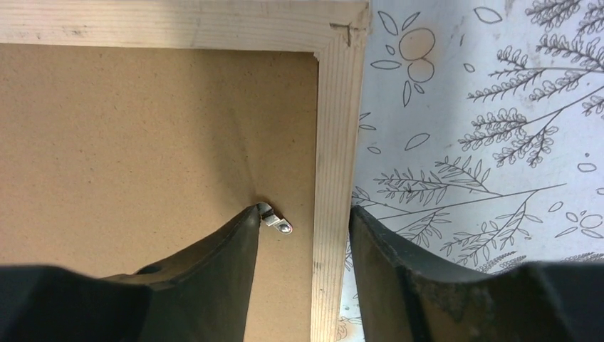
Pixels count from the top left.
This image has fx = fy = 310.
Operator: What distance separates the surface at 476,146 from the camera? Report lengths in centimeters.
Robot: 12.8
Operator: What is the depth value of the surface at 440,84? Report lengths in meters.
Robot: 0.118
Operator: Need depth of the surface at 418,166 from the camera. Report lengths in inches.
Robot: 5.4
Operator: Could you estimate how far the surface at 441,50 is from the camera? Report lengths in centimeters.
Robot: 11.3
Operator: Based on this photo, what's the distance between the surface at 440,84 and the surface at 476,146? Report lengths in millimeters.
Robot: 31
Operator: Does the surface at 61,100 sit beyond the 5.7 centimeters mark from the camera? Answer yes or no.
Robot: Yes.
